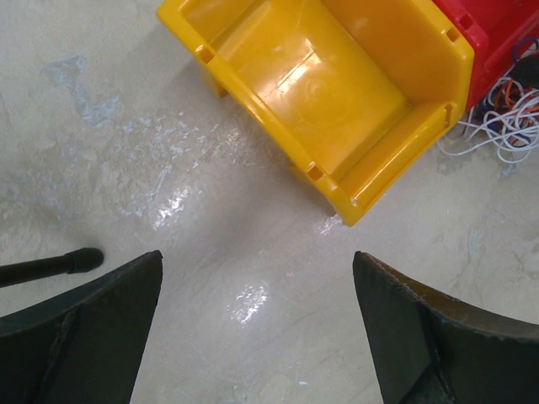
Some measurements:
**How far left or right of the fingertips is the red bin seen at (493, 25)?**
Right by 18.0 cm.

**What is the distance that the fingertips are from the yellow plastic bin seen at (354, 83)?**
17.9 cm.

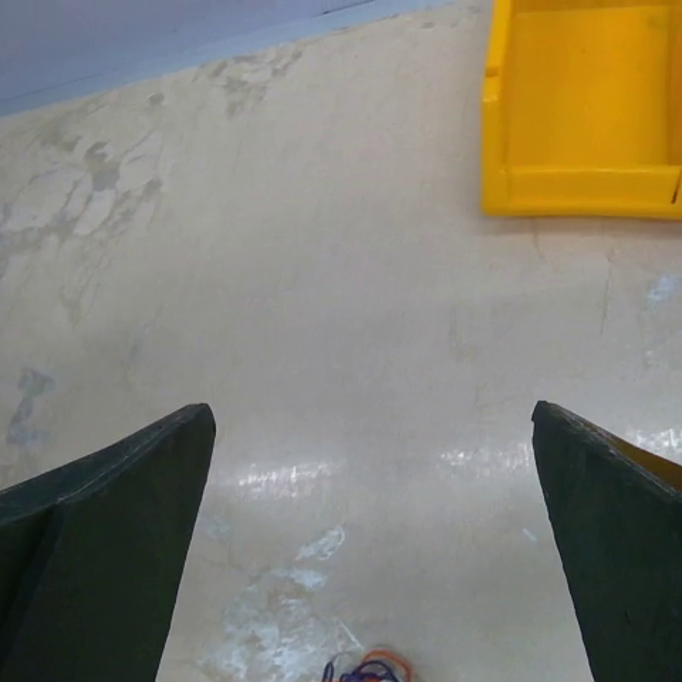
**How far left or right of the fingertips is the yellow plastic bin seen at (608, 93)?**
Right by 15.4 cm.

